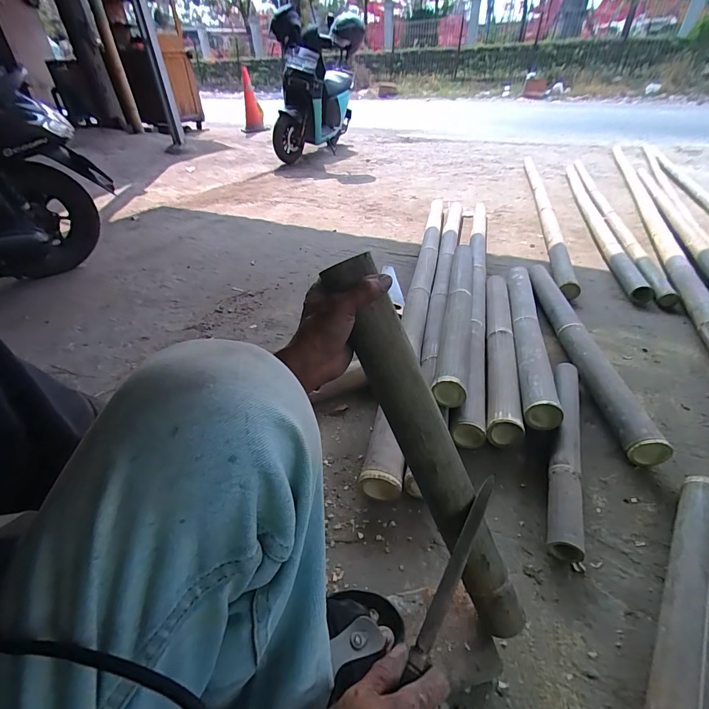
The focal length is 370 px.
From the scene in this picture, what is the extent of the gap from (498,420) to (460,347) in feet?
0.742

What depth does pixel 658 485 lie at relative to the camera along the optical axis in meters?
0.810

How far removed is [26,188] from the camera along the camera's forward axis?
5.349 ft

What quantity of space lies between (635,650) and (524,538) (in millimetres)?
205

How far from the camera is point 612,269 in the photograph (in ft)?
5.570

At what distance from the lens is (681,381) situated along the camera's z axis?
43.18 inches

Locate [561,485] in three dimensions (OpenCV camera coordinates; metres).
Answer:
(0.413, 0.261, 0.734)

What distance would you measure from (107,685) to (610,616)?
733 millimetres

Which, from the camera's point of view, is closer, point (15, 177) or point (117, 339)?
point (117, 339)

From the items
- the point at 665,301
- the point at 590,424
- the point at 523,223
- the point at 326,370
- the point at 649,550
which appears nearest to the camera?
the point at 326,370

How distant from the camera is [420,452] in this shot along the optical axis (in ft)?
1.449

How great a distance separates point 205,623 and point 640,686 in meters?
0.675

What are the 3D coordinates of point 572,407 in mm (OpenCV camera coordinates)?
(557, 135, 938)

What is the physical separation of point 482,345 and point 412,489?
0.578 metres

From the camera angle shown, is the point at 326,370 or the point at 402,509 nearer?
the point at 326,370

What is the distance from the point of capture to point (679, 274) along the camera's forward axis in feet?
5.501

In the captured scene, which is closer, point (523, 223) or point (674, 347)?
point (674, 347)

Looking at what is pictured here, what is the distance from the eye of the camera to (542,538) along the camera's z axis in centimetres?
70.7

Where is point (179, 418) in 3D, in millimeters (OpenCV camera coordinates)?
(-78, 29, 164)

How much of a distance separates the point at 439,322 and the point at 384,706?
991 millimetres

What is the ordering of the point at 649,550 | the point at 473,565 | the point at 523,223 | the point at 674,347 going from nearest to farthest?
the point at 473,565 < the point at 649,550 < the point at 674,347 < the point at 523,223

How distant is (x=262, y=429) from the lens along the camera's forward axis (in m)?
0.175

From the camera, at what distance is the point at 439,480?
44.4cm
